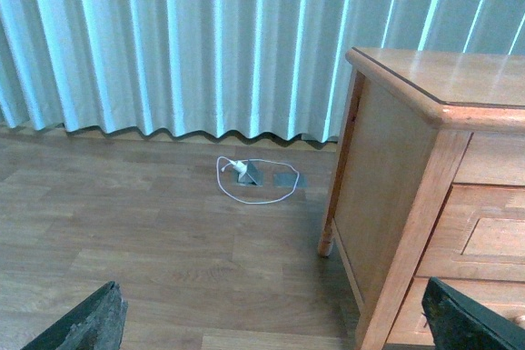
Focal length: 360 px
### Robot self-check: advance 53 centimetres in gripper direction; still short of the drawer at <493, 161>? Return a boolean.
False

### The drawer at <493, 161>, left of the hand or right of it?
right

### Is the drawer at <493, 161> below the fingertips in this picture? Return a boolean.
False

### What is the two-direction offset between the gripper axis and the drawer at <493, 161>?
29.0 centimetres right, then 7.9 centimetres down

